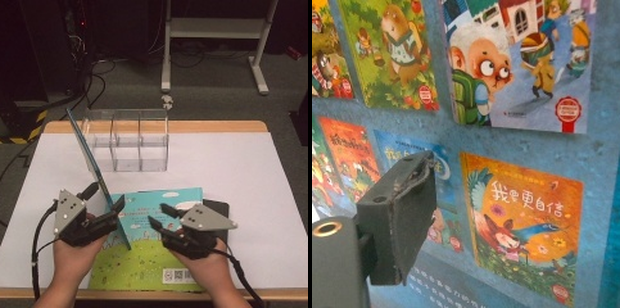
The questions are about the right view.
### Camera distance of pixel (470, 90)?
8.1 centimeters

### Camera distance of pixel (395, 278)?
7.6 centimeters

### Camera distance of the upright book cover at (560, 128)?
6.8 centimeters

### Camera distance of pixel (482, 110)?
8.1 centimeters

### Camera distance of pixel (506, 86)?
7.3 centimeters

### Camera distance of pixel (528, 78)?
6.9 centimeters

